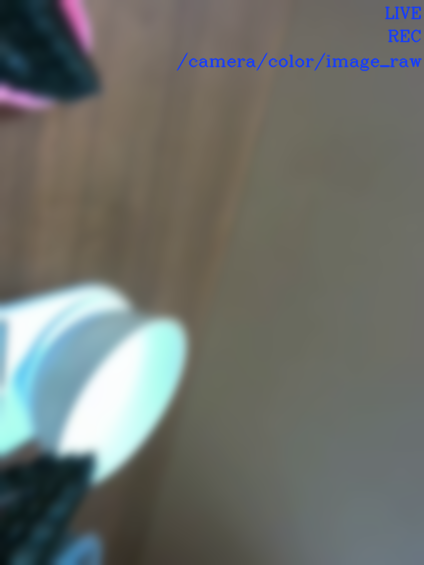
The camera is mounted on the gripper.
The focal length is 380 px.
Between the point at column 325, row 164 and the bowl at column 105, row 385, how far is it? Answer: Best guess: 42.3 cm.
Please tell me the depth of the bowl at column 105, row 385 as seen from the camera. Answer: Roughly 41.6 cm.
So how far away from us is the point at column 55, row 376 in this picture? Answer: Approximately 29.8 cm.
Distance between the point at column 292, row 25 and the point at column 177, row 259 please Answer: Somewhere around 37.3 cm.
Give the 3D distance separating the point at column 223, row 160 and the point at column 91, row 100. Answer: 25.0 cm
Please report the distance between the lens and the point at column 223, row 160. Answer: 53.5 cm.
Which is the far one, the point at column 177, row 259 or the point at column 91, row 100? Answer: The point at column 177, row 259 is farther.
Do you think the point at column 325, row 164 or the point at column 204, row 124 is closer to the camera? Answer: The point at column 204, row 124, I think.
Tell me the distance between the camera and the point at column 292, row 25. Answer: I'd say 54.3 cm.
